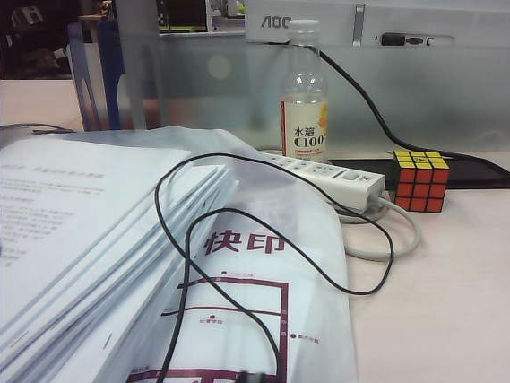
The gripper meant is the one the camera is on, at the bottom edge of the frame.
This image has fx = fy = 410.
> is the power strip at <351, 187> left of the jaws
No.
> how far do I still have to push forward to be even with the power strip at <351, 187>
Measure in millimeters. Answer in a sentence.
The forward offset of the power strip at <351, 187> from the gripper's fingertips along the tool axis is 354 mm.
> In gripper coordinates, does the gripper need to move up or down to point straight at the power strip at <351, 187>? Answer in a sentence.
To aim directly at the power strip at <351, 187>, the end effector must shift, in its own frame, down.
